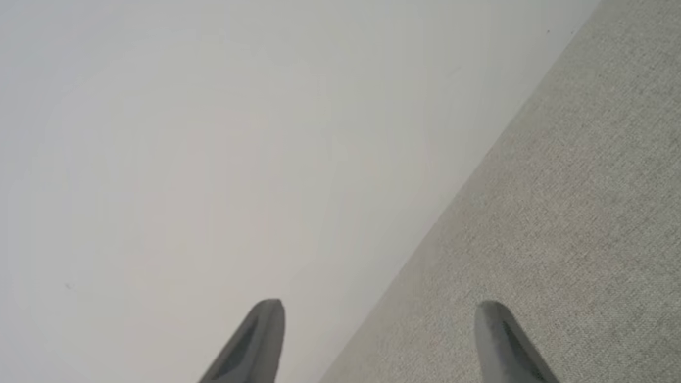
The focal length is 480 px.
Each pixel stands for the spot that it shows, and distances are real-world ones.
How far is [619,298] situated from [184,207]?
529mm

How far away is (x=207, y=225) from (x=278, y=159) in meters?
0.133

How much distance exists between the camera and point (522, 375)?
0.086m

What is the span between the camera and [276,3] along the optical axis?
51.4 cm

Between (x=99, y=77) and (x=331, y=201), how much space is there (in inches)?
11.48

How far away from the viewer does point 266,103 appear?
56.0 cm

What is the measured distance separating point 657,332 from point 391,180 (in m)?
0.438

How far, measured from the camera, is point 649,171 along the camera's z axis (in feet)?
0.686

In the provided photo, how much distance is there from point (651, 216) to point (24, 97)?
0.625 metres

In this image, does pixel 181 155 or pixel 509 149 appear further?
pixel 181 155

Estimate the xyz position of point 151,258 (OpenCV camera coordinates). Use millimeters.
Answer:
(-248, 89, 655)

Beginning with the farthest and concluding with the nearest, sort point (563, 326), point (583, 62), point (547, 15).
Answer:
point (547, 15)
point (583, 62)
point (563, 326)

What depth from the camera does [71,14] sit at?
532 mm

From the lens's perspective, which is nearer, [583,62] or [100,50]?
[583,62]

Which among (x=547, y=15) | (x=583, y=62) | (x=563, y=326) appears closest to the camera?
(x=563, y=326)

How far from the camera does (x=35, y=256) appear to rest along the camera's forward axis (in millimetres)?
661

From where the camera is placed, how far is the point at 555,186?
0.885ft

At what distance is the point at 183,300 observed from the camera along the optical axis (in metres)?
0.685

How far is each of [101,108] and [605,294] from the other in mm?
549

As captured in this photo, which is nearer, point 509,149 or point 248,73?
point 509,149

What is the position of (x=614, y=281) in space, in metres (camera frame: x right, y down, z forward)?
(0.118, 0.039, 0.198)

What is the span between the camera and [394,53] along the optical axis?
532mm

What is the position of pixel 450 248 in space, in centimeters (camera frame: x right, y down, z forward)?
(8.3, 4.3, 36.2)
